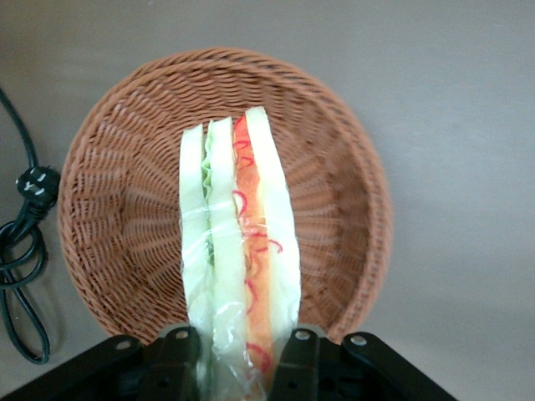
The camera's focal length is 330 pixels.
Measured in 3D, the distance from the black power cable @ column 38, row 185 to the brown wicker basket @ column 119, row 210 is 8 cm.
